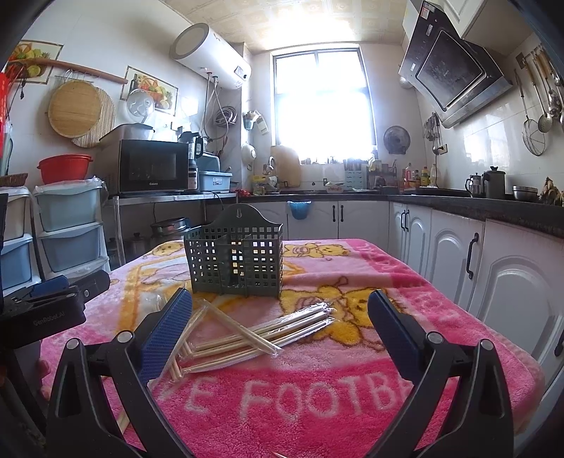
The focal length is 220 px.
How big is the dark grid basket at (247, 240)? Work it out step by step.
Real span ≈ 17.5 cm
Edges: (231, 294), (235, 204)
Span in pixels = sqrt((235 - 231)^2 + (294 - 204)^2) = 90 px
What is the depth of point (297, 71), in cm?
217.0
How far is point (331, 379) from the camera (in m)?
0.175
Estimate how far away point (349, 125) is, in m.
2.099
